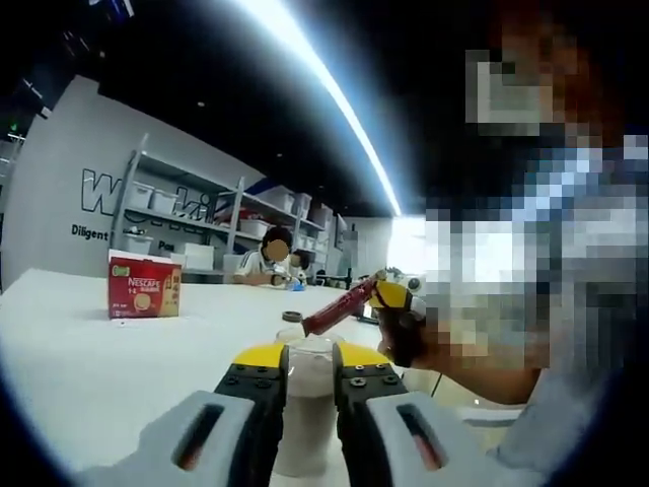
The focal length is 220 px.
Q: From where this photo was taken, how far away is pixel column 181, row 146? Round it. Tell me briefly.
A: About 2.4 m from the camera.
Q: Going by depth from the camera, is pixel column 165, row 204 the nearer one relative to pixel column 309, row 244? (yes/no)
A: yes
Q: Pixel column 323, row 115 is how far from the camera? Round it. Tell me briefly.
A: It's 2.3 m away.
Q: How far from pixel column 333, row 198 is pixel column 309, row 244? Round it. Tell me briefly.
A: They're about 1.4 m apart.
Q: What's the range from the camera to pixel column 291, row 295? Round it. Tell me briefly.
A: That's 1.4 m.
